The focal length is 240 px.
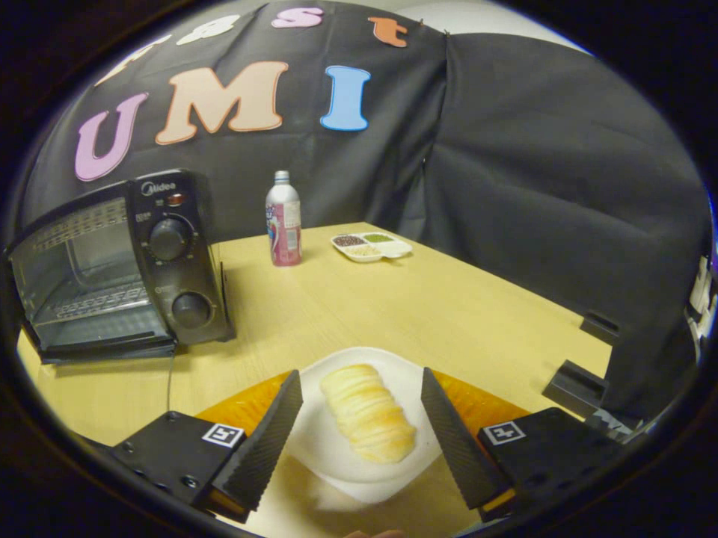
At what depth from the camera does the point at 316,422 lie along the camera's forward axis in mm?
150

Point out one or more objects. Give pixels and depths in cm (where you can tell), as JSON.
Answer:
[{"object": "white plate", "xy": [331, 448], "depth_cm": 12.6}, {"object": "bread roll", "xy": [367, 411], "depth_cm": 14.4}, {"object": "worktop", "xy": [406, 305], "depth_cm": 33.3}, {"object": "toaster oven", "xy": [114, 269]}]

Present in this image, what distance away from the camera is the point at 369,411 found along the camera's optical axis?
0.144 metres

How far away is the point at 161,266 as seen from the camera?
157mm

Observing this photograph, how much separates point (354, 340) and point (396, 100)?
0.875 m

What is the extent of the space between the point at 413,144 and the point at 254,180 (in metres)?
0.588

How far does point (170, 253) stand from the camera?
15.3 cm

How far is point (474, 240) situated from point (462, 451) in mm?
861

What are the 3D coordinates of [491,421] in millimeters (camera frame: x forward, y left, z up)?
(71, -55, -72)

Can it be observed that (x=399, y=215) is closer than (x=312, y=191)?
No

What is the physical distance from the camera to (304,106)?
21.46 inches

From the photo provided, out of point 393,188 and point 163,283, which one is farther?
point 393,188

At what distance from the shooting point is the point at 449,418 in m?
0.081

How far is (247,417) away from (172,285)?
159mm

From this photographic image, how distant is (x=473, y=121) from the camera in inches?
25.63

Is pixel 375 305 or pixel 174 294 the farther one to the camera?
pixel 375 305

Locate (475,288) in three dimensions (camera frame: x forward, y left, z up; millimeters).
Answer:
(390, -201, -38)

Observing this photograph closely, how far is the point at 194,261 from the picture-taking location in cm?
17.6
